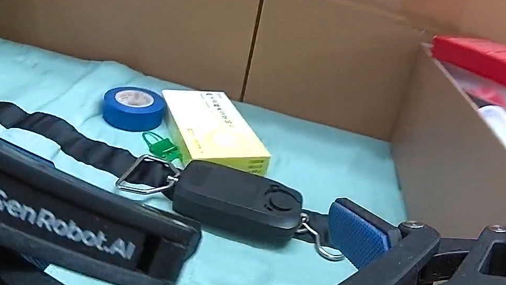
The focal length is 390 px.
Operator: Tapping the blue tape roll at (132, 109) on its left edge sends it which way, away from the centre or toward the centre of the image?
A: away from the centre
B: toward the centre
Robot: B
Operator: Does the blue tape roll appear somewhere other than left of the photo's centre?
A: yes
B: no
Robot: B
